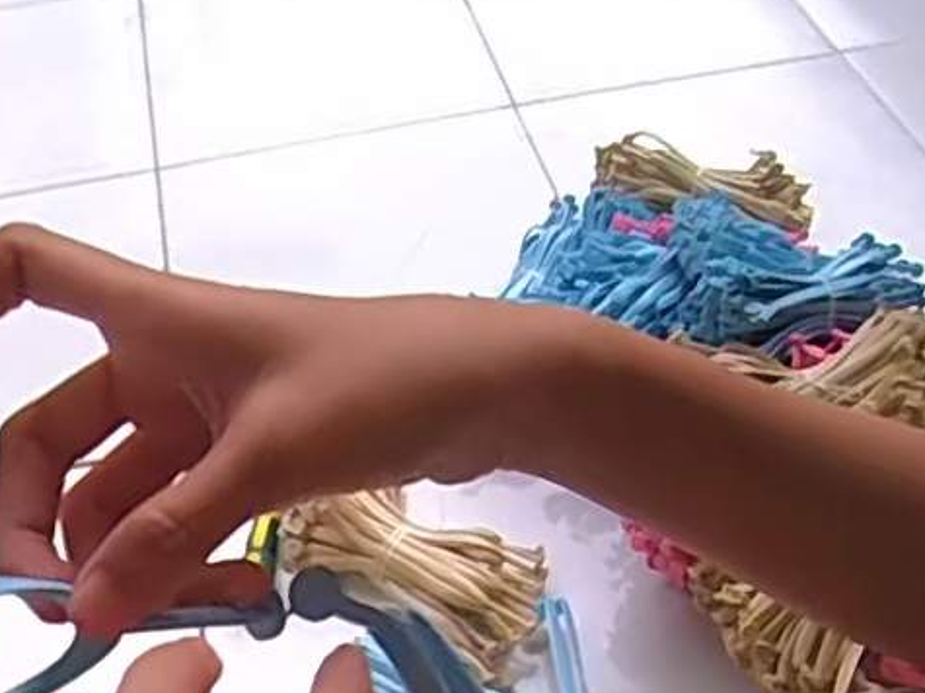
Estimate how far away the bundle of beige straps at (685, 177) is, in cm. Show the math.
Endpoints: (594, 164), (813, 207)
Physical size ≈ 21.9 cm
Size in pixels = √((813 - 594)² + (207 - 164)²) = 223 px
Focal length ≈ 1130 px
Distance from the camera = focal length × physical size / size in pixels = 1130 × 21.9 / 223 = 111.0 cm
